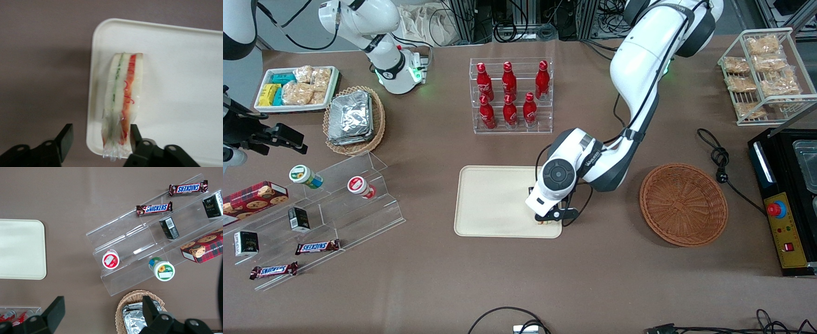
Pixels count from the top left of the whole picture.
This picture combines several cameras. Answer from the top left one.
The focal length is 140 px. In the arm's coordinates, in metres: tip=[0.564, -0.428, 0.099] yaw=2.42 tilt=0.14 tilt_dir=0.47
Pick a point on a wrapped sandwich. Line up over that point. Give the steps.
Wrapped sandwich: pixel (122, 100)
Going straight down, the gripper lands at: (103, 122)
Gap right in the image ~ 0.025 m
Gap up in the image ~ 0.030 m
Image right, in the arm's axes = (cos(yaw), sin(yaw)) = (cos(2.42), sin(2.42)) = (-0.751, 0.661)
Image up, in the arm's axes = (-sin(yaw), cos(yaw)) = (-0.661, -0.751)
Move = gap right * image right + gap up * image up = 0.025 * (-0.751, 0.661) + 0.030 * (-0.661, -0.751) = (-0.039, -0.006) m
Goal = tip + move = (0.564, -0.428) + (-0.039, -0.006) = (0.525, -0.434) m
Distance to move = sqrt((-0.039)**2 + (-0.006)**2) = 0.039 m
Lined up before moving (within 0.02 m)? 0.039 >= 0.02, so no
